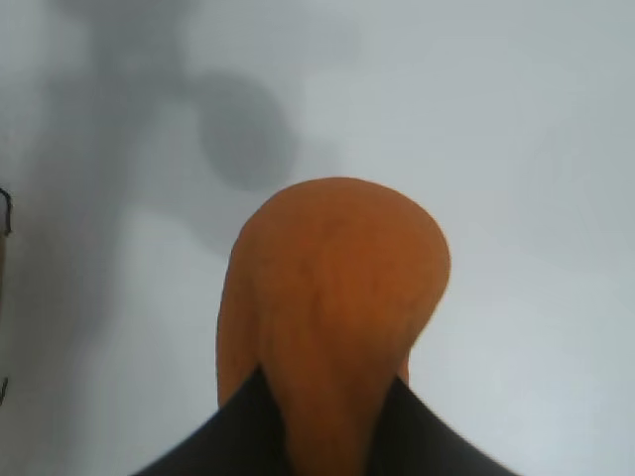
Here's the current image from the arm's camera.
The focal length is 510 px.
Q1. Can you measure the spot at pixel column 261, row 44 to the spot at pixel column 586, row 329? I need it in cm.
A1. ~28.9 centimetres

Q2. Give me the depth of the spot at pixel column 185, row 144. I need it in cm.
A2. ~34.9 centimetres

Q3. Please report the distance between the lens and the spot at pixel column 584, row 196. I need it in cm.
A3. ~34.6 centimetres

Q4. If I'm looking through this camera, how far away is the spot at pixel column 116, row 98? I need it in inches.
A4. ~14.2 inches

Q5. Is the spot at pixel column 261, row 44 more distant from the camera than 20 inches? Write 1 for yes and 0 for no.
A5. 0

